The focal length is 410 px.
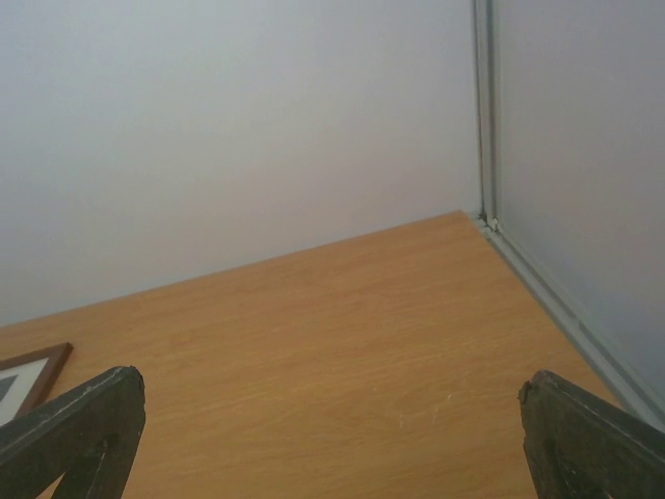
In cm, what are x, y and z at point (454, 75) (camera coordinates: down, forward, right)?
(-25.7, 61.1, 18.8)

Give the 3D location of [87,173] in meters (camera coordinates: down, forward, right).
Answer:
(-0.115, 0.636, -0.380)

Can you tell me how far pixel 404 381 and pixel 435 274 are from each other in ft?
0.633

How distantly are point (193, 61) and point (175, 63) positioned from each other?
0.026 meters

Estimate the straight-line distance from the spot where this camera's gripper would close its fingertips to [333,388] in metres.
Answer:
0.404

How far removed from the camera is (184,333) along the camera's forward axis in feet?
2.071

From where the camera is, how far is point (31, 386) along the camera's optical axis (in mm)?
608

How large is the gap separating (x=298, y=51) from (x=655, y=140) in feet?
1.426

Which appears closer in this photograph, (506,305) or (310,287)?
(506,305)

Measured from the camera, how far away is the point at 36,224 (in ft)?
2.217

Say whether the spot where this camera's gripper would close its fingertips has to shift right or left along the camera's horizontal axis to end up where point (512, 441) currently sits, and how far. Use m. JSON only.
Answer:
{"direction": "right", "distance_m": 0.171}

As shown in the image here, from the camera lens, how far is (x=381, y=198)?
0.714m

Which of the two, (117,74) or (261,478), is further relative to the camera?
(117,74)

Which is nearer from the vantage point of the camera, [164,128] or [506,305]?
[506,305]

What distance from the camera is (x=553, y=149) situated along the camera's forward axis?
1.615 feet

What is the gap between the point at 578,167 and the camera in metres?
0.453

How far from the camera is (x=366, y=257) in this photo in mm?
685

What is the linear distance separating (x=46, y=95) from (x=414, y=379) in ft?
2.045

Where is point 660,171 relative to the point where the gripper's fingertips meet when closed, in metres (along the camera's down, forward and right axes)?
(-0.098, 0.249, 0.281)

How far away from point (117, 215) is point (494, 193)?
0.636 meters

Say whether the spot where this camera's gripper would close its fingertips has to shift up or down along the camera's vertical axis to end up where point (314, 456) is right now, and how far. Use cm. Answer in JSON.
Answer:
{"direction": "down", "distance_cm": 18.0}

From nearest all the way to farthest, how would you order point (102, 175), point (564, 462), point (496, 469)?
point (564, 462), point (496, 469), point (102, 175)

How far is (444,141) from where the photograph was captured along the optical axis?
2.191 feet

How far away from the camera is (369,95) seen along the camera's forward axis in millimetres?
615

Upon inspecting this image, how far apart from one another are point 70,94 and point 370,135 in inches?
17.34

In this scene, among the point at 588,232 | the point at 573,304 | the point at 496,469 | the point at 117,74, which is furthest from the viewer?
the point at 117,74

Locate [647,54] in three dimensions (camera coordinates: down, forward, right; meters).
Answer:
(-0.156, 0.330, 0.260)
